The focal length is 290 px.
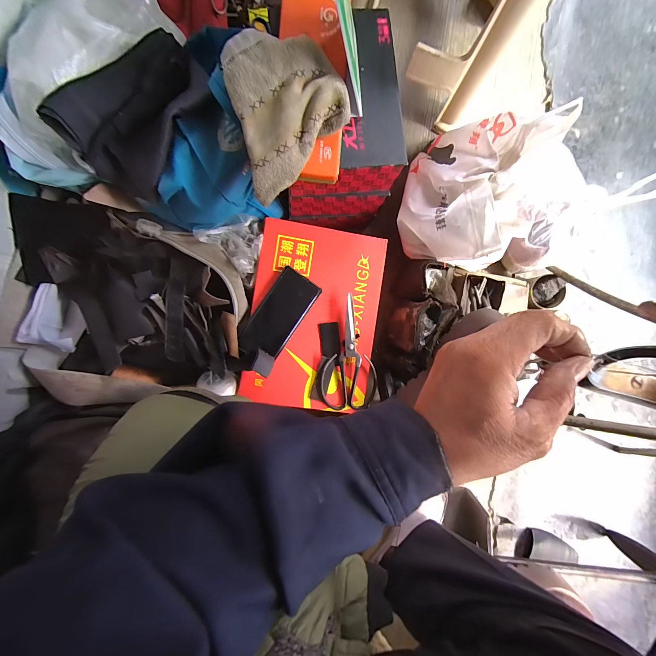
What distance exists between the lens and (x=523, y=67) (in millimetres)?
670

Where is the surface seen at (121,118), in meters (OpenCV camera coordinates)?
(-0.265, -0.269, 0.373)

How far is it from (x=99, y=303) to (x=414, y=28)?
843 millimetres

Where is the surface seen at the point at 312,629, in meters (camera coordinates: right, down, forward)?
(-0.012, 0.240, 0.232)

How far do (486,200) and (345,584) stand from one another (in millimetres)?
582

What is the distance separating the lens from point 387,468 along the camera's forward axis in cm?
18.2

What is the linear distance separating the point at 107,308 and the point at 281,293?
288mm

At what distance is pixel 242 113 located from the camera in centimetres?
33.5

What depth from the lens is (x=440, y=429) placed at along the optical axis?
18.7 centimetres

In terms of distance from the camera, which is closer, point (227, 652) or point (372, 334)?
point (227, 652)

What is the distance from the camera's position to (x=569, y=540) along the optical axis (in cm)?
67.8

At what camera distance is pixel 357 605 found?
0.373 m

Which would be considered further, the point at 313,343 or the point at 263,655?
the point at 313,343

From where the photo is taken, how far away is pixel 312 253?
0.509 meters

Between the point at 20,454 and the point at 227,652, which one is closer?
the point at 227,652

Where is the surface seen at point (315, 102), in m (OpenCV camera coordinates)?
(-0.014, -0.260, 0.335)

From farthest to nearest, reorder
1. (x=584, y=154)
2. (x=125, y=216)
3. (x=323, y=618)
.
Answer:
(x=584, y=154) → (x=125, y=216) → (x=323, y=618)

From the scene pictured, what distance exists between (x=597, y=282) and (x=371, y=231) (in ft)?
1.855

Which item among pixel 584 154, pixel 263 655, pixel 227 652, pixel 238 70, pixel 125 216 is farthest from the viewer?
pixel 584 154

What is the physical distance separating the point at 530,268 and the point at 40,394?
98.8 cm

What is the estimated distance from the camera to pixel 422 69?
1.700 feet

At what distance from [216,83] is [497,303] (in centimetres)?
56.1

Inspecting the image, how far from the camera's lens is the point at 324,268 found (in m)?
0.512
